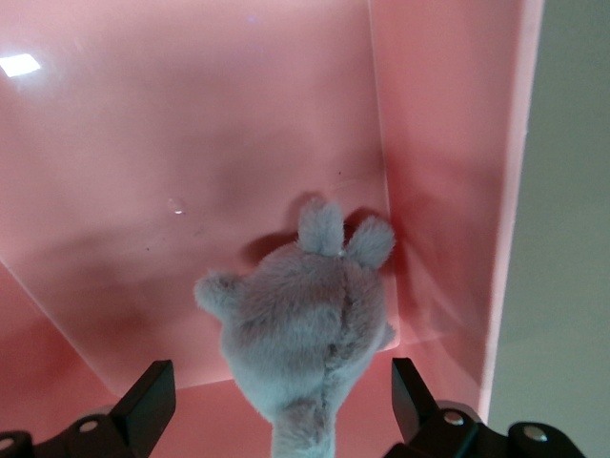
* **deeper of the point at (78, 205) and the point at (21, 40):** The point at (78, 205)
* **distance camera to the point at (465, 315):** 128 millimetres
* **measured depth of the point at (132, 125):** 167 millimetres
